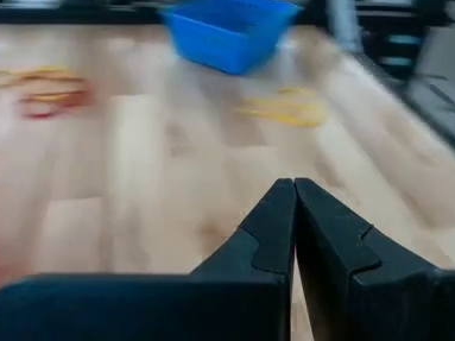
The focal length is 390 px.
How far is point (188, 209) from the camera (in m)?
0.28
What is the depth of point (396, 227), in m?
0.29
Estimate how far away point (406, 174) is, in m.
0.34
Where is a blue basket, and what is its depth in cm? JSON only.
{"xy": [239, 38], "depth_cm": 41.8}
